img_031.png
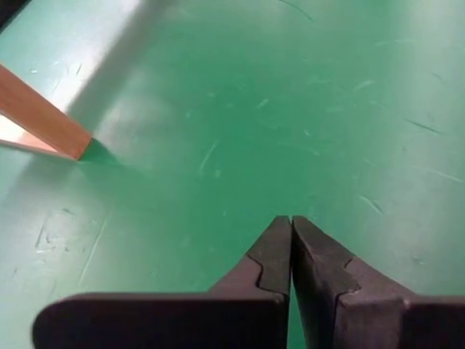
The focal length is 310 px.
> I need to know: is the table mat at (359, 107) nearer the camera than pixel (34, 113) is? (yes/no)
Yes.
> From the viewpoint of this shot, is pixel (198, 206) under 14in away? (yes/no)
Yes.
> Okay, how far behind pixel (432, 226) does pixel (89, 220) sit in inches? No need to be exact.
3
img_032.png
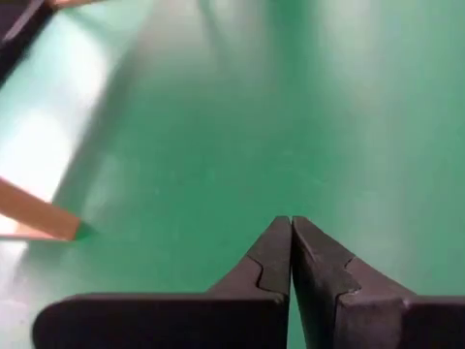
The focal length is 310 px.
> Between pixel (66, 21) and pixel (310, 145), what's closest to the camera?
pixel (310, 145)
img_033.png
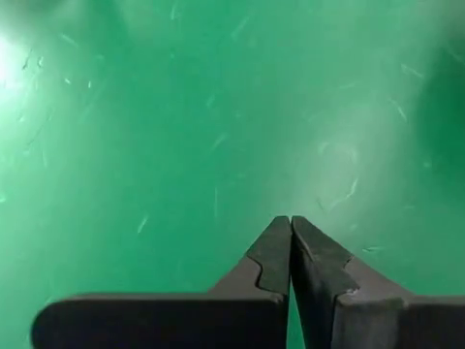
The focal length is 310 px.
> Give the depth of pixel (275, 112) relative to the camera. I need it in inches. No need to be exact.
5
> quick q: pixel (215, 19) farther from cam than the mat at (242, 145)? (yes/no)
Yes.
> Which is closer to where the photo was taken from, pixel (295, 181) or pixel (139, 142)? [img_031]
pixel (295, 181)
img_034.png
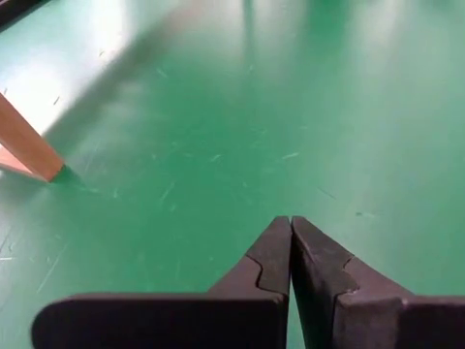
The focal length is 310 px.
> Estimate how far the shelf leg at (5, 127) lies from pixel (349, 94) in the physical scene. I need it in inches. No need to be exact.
9
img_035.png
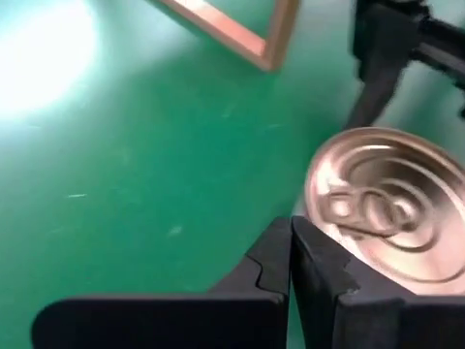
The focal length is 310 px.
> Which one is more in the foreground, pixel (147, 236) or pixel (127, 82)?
pixel (147, 236)
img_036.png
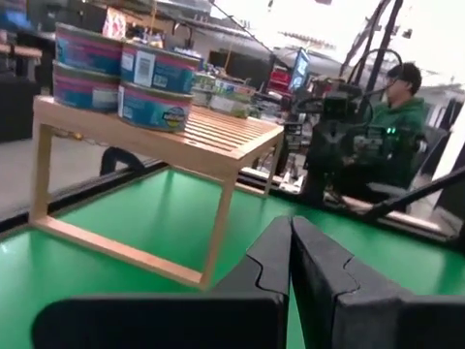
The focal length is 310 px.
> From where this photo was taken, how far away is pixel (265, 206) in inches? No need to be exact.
25
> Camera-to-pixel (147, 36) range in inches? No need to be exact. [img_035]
9
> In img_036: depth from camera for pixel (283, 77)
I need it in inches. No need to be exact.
130
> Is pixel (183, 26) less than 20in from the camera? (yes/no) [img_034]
Yes.
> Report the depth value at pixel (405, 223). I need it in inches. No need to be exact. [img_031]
4
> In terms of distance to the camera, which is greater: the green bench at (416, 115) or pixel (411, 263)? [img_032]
green bench at (416, 115)
